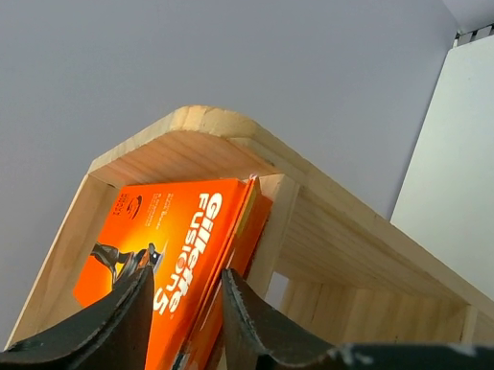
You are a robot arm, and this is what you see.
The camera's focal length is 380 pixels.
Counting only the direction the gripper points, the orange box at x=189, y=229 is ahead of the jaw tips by 37 millimeters.
